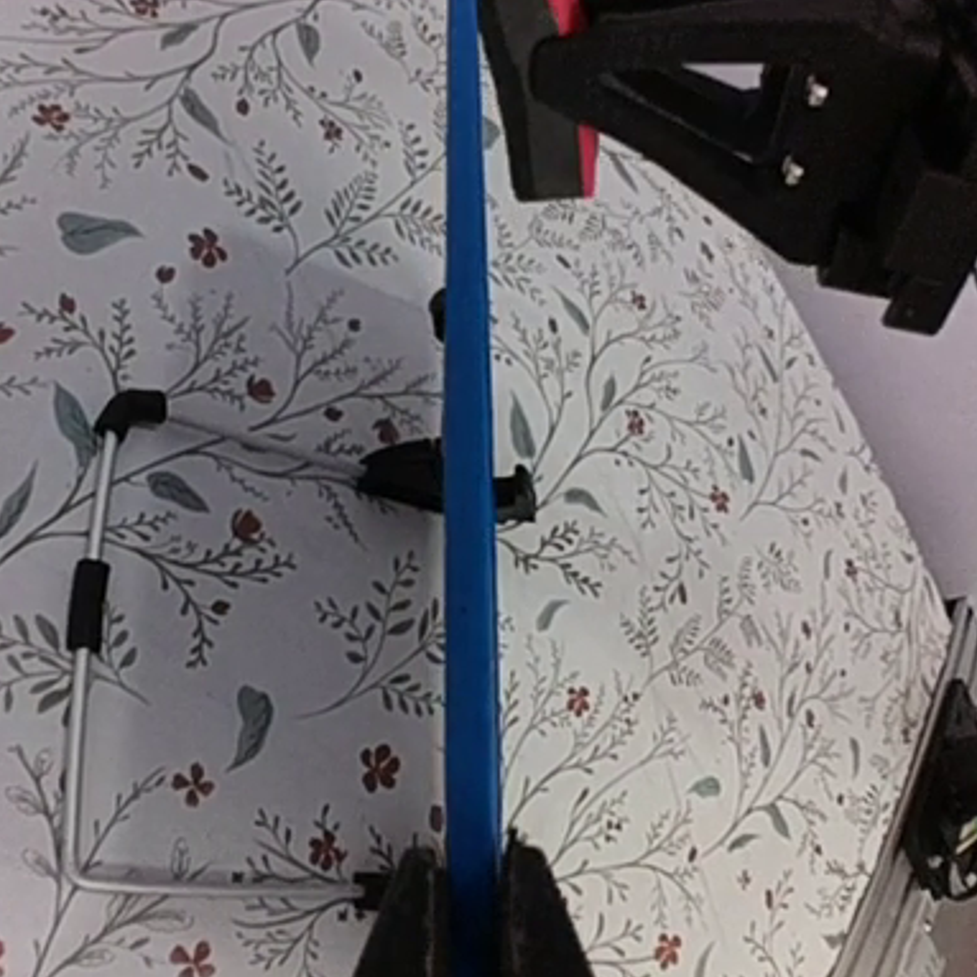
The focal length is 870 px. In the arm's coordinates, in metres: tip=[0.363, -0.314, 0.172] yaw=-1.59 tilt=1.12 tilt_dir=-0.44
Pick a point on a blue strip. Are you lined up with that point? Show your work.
Blue strip: pixel (468, 386)
Where the gripper would land if it went straight down: (82, 857)
Gap right in the picture ≈ -0.008 m (as if seen from straight overhead; perspective puts the point's pixel right of the landing spot)
Gap up in the picture ≈ 0.060 m
Picture right, in the arm's axes = (cos(yaw), sin(yaw)) = (cos(-1.59), sin(-1.59)) = (-0.019, -1.000)
Picture up, in the arm's axes = (-sin(yaw), cos(yaw)) = (1.000, -0.019)
Move = gap right · picture right + gap up · picture up = -0.008 · (-0.019, -1.000) + 0.060 · (1.000, -0.019) = (0.060, 0.007) m
Goal = tip + move = (0.363, -0.314) + (0.060, 0.007) = (0.423, -0.307) m
Length of the move = √(0.060² + 0.007²) = 0.060 m
Lined up (within 0.02 m)? 0.060 ≥ 0.02, so no
